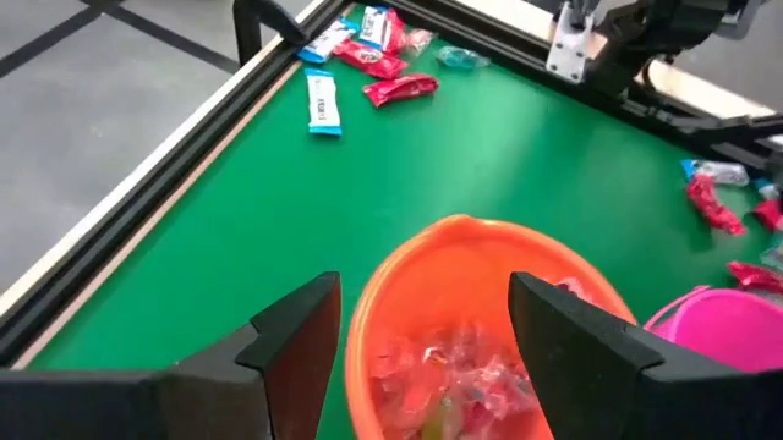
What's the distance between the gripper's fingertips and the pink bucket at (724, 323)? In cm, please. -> 30.2 centimetres.
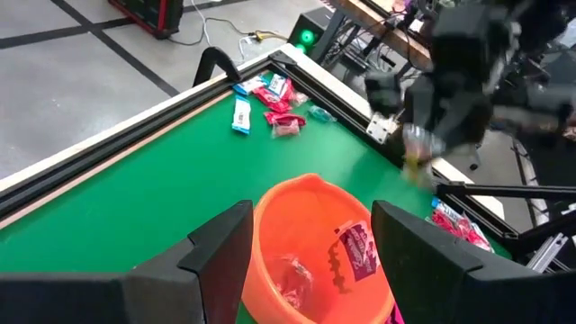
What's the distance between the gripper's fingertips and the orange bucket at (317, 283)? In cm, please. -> 31.1 centimetres.
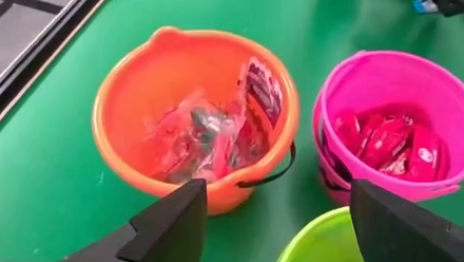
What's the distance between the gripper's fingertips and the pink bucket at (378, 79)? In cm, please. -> 29.2 centimetres.
